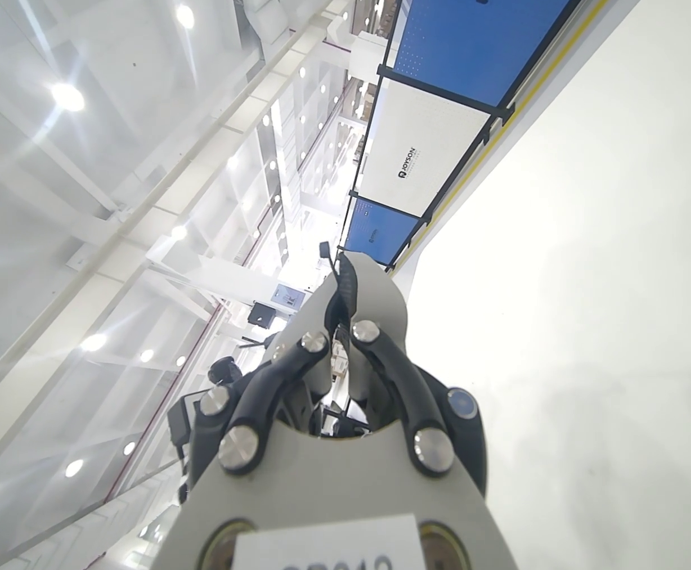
Input: Quick sanity check: pixel (156, 493) more than 2.8 m out from the camera? Reply YES or NO.
Output: YES
Input: Who is nearer to the camera, pixel (128, 537) or pixel (393, 116)? Reply in plain English.
Output: Comparing pixel (128, 537) and pixel (393, 116), the smaller distance from the camera belongs to pixel (393, 116).
Input: How far is pixel (519, 289) from pixel (85, 450)? Reply in plain English.
Output: From pixel (519, 289) to pixel (85, 450) it is 8.11 m.
Input: Guess how far pixel (261, 160) is from the lens. Reply in plain English.
Output: Pixel (261, 160) has a depth from the camera of 6.63 m.
Input: closer one? pixel (85, 450) / pixel (519, 289)
Reply in plain English.
Output: Weighing pixel (85, 450) against pixel (519, 289) for camera distance, the nearer is pixel (519, 289).
Input: Estimate, in the real 3D scene, the distance from pixel (128, 537) to pixel (447, 493). Reply in plain English.
Output: The direct distance between pixel (128, 537) and pixel (447, 493) works out to 9.82 m.
Input: What depth would a depth sensor at the camera report for pixel (447, 493)? Reply in plain English.
Output: Pixel (447, 493) sits 0.07 m from the camera.
